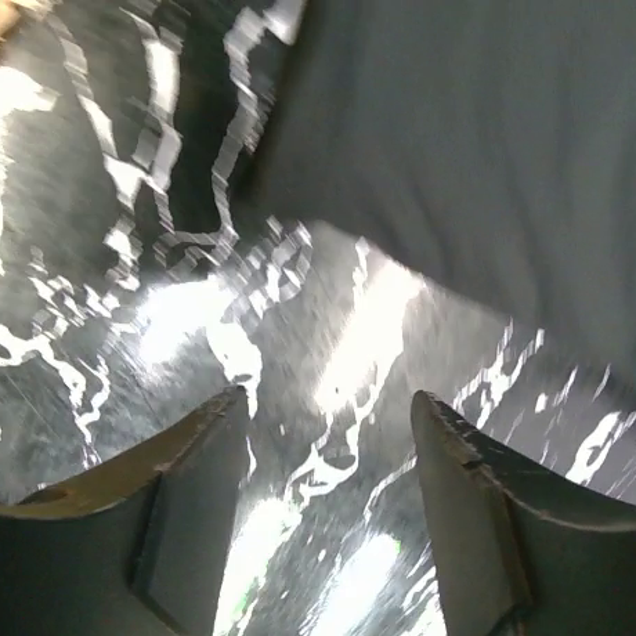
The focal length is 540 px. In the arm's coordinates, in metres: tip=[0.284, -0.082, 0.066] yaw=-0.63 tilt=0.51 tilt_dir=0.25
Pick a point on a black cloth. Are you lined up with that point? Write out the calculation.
Black cloth: pixel (566, 158)
Going straight down, the gripper lands at: (276, 316)
Offset right in the picture: about 0.116 m
Offset up in the picture: about 0.053 m
Picture right, in the arm's axes = (cos(yaw), sin(yaw)) = (cos(-0.63), sin(-0.63)) = (0.808, -0.589)
Picture up, in the arm's axes = (-sin(yaw), cos(yaw)) = (0.589, 0.808)
Move = offset right * picture right + offset up * picture up = 0.116 * (0.808, -0.589) + 0.053 * (0.589, 0.808) = (0.125, -0.025) m
Target = tip + move = (0.284, -0.082) + (0.125, -0.025) = (0.409, -0.107) m
Distance to move = sqrt(0.125^2 + (-0.025)^2) = 0.127 m
Lined up (within 0.02 m)? 0.127 >= 0.02, so no
